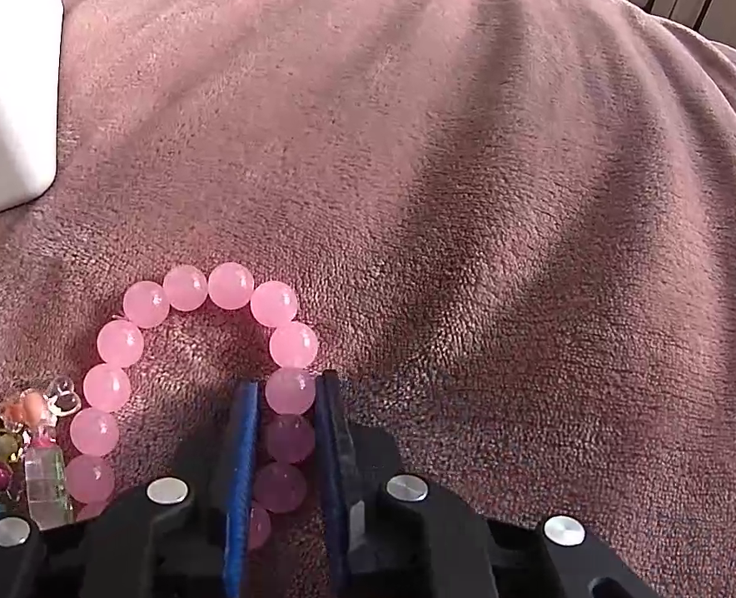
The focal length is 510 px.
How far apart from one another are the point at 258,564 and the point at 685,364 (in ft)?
0.36

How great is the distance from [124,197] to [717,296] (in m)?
0.17

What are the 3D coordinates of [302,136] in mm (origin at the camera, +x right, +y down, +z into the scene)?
(-20, -50, 152)

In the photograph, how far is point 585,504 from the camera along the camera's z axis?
95 millimetres

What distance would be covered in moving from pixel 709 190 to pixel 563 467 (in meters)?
0.12

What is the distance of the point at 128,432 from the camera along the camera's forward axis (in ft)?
0.35

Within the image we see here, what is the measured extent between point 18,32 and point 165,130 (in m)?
0.06

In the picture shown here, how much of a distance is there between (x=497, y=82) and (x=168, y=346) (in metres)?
0.14

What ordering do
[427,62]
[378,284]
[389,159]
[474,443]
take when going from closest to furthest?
1. [474,443]
2. [378,284]
3. [389,159]
4. [427,62]

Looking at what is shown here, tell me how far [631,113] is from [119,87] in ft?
0.63

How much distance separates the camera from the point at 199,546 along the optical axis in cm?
6.9

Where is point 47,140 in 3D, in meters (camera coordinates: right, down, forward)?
(-0.100, -0.050, 0.133)

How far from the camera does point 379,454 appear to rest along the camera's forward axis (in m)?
0.09

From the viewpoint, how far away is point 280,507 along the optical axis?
9.8 centimetres

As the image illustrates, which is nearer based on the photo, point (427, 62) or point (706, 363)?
point (706, 363)

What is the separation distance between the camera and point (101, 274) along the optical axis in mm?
123

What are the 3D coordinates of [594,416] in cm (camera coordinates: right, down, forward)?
(5.2, 2.6, 10.6)

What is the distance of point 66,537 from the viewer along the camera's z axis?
6.5cm

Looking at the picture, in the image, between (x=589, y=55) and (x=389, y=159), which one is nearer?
(x=389, y=159)

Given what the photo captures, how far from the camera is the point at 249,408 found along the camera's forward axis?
104mm

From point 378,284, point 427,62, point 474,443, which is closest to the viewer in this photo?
point 474,443

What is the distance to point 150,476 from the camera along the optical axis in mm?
102

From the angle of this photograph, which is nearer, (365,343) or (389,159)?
(365,343)
